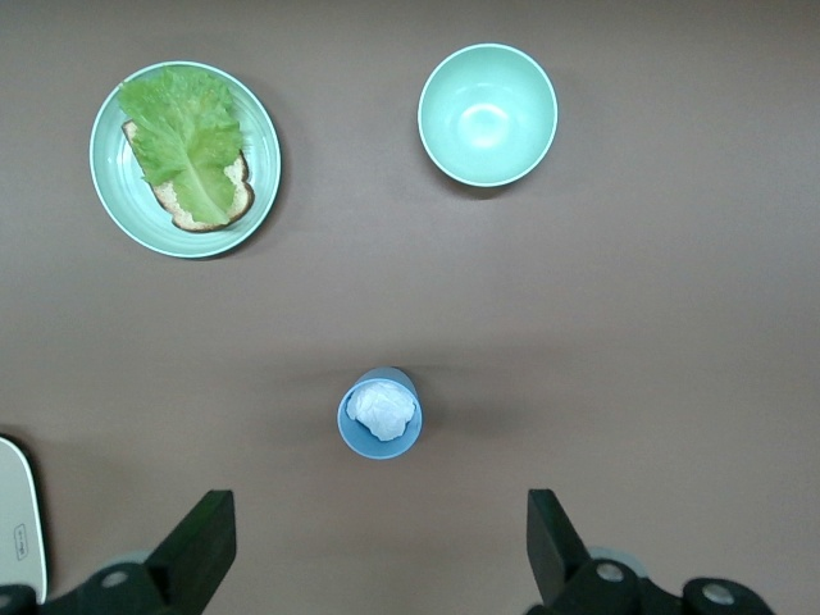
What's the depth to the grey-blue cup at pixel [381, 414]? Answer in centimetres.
50.1
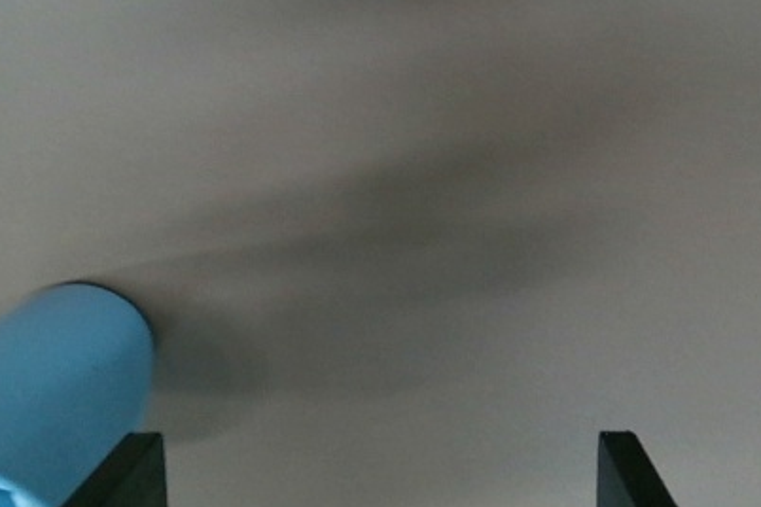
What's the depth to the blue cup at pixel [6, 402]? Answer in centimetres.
22.1
